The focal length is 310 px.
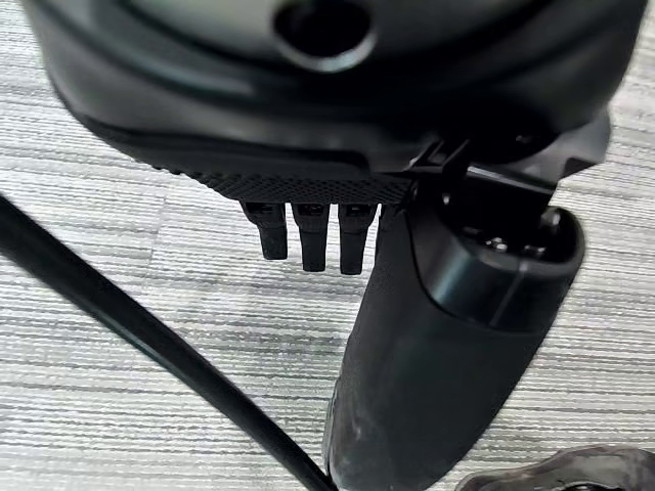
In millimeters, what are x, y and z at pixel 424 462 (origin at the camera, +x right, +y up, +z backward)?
(20, -50, -75)

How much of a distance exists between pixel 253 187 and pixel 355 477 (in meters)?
0.08

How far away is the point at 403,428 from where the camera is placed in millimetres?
70

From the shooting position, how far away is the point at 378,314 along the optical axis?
6.6 centimetres

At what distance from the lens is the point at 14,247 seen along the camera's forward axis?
0.144ft

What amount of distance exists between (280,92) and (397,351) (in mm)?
51

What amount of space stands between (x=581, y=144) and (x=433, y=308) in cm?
3.9

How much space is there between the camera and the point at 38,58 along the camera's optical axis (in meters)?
0.30

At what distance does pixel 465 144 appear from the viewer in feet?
0.18

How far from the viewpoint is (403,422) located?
69 mm

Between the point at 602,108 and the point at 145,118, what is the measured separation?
7.8cm

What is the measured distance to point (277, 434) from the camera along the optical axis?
98 millimetres

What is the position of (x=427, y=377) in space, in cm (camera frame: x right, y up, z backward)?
(1.7, -2.4, -6.1)

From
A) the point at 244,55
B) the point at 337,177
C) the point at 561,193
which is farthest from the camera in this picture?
the point at 561,193

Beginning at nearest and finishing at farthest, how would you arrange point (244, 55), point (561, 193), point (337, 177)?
point (244, 55), point (337, 177), point (561, 193)

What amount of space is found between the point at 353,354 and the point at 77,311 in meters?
0.24

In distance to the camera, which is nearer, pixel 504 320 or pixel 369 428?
pixel 504 320

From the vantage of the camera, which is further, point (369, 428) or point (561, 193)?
point (561, 193)

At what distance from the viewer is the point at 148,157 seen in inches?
2.37

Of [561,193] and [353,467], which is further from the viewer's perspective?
[561,193]

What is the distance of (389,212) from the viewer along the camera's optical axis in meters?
0.09

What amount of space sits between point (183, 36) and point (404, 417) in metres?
0.08

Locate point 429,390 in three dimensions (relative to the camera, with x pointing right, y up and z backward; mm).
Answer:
(18, -27, -62)
